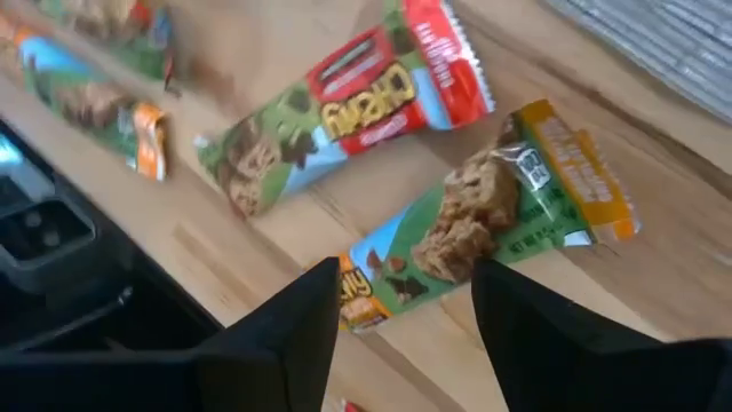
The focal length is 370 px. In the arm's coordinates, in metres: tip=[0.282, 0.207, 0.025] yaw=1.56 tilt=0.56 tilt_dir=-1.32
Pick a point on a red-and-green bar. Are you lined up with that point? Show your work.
Red-and-green bar: pixel (344, 109)
Where the gripper would land: (429, 246)
Offset right in the image ≈ -0.031 m
Offset up in the image ≈ 0.040 m
Image right, in the arm's axes = (cos(yaw), sin(yaw)) = (cos(1.56), sin(1.56)) = (0.011, 1.000)
Image up, in the arm's axes = (-sin(yaw), cos(yaw)) = (-1.000, 0.011)
Move = offset right · image right + offset up · image up = -0.031 · (0.011, 1.000) + 0.040 · (-1.000, 0.011) = (-0.040, -0.031) m
Target = tip + move = (0.282, 0.207) + (-0.040, -0.031) = (0.242, 0.176) m
Length of the move = √((-0.040)² + (-0.031)²) = 0.051 m
Lined up (within 0.02 m)? 0.051 ≥ 0.02, so no
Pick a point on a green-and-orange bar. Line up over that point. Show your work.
Green-and-orange bar: pixel (492, 218)
Where the gripper would land: (429, 246)
Offset right in the image ≈ 0.017 m
Offset up in the image ≈ 0.014 m
Image right, in the arm's axes = (cos(yaw), sin(yaw)) = (cos(1.56), sin(1.56)) = (0.011, 1.000)
Image up, in the arm's axes = (-sin(yaw), cos(yaw)) = (-1.000, 0.011)
Move = offset right · image right + offset up · image up = 0.017 · (0.011, 1.000) + 0.014 · (-1.000, 0.011) = (-0.014, 0.017) m
Target = tip + move = (0.282, 0.207) + (-0.014, 0.017) = (0.268, 0.224) m
Length of the move = √((-0.014)² + 0.017²) = 0.022 m
Already lined up (within 0.02 m)? 0.022 ≥ 0.02, so no
